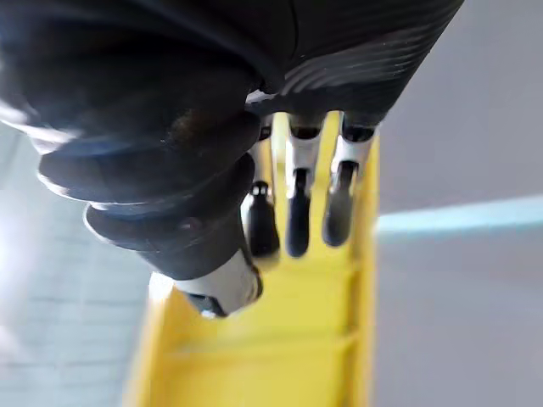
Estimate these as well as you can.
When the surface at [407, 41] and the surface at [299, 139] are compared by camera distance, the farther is the surface at [299, 139].
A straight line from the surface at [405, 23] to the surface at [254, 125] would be 0.049 m long.
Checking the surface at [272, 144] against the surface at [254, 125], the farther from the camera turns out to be the surface at [272, 144].
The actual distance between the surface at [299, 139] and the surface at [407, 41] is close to 0.058 m.
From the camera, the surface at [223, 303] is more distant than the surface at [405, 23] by 0.035 m.
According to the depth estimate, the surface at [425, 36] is 0.078 m from the camera.
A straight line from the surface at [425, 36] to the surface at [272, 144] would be 0.082 m long.
